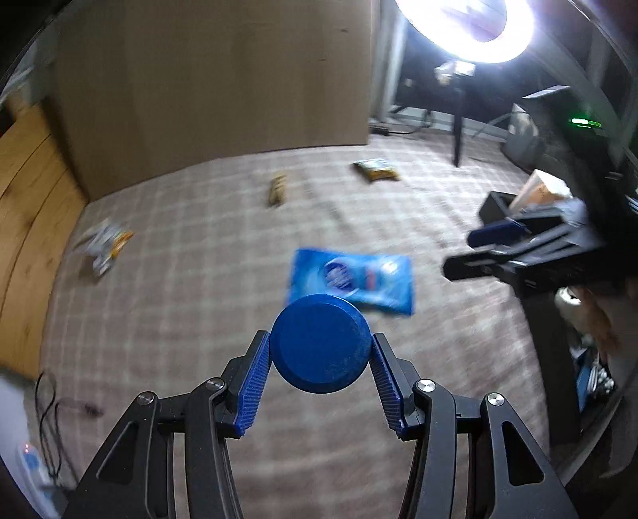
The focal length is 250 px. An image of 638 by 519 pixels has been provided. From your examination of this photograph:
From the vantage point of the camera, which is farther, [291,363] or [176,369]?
[176,369]

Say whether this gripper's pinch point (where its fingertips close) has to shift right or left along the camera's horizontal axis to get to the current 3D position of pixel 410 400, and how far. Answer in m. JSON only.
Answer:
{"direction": "right", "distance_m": 0.030}

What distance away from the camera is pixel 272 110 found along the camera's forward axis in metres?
0.311

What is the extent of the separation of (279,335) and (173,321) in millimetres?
165

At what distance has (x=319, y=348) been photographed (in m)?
0.106

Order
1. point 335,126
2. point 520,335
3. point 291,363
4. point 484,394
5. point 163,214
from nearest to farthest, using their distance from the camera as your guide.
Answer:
point 291,363 < point 484,394 < point 520,335 < point 163,214 < point 335,126

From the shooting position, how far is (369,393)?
0.613 ft

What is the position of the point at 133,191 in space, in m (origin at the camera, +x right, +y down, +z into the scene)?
(-0.327, -0.140, 0.319)

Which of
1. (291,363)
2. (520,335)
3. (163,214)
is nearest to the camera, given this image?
(291,363)

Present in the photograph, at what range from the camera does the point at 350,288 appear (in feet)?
0.768

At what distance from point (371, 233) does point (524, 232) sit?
0.169 meters

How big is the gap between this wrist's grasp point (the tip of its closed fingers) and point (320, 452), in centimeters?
11.5

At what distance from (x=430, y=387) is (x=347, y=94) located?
0.397 m

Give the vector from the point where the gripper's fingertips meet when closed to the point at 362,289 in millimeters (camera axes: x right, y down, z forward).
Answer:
(41, -17, 104)

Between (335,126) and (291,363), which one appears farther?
(335,126)

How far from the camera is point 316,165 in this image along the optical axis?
344 mm

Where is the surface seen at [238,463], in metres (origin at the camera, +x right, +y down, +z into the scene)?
(-0.068, 0.160, 0.148)

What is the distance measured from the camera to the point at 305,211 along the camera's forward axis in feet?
0.955

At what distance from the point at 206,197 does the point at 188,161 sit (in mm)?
105

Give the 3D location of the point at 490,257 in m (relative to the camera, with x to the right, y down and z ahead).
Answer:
(0.116, -0.009, 0.138)

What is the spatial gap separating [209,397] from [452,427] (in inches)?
3.04

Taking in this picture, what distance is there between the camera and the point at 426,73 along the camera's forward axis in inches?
14.27

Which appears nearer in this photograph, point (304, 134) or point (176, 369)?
point (176, 369)

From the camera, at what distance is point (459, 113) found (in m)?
0.327

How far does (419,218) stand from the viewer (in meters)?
0.294

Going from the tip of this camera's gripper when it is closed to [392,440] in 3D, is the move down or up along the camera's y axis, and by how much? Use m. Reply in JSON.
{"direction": "down", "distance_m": 0.107}

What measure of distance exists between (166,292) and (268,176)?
0.208 m
